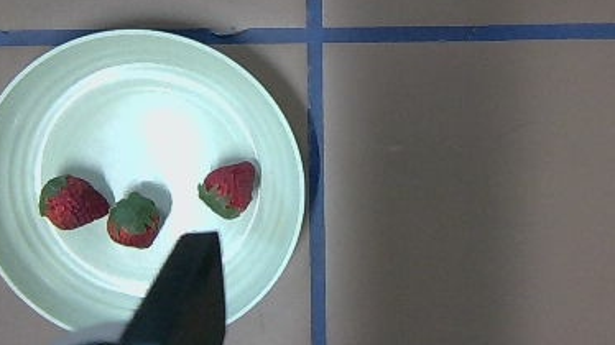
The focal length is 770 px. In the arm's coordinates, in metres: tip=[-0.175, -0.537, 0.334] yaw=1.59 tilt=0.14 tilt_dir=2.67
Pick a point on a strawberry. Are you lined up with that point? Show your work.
Strawberry: pixel (71, 201)
Going straight down, the gripper lands at: (393, 85)
Offset right in the image ≈ -0.195 m
Offset up in the image ≈ -0.064 m
Image right, in the arm's axes = (cos(yaw), sin(yaw)) = (cos(1.59), sin(1.59)) = (-0.019, 1.000)
Image up, in the arm's axes = (-sin(yaw), cos(yaw)) = (-1.000, -0.019)
Move = offset right × image right + offset up × image up = -0.195 × (-0.019, 1.000) + (-0.064) × (-1.000, -0.019) = (0.068, -0.194) m
Goal = tip + move = (-0.175, -0.537) + (0.068, -0.194) = (-0.107, -0.731) m
Length of the move = √(0.068² + (-0.194)²) = 0.206 m
Lined up (within 0.02 m)? 0.206 ≥ 0.02, so no
